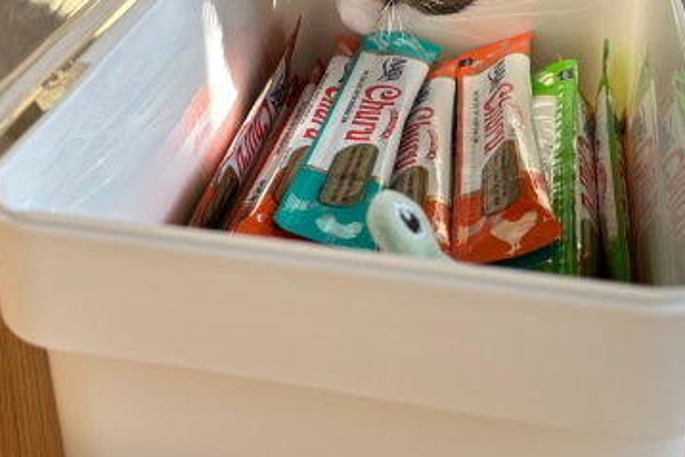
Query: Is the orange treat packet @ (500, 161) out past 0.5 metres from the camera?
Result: Yes.
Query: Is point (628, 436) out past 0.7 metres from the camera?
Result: No.
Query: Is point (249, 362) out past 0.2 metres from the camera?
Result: Yes.
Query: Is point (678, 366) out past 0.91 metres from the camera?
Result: No.
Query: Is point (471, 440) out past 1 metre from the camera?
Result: No.
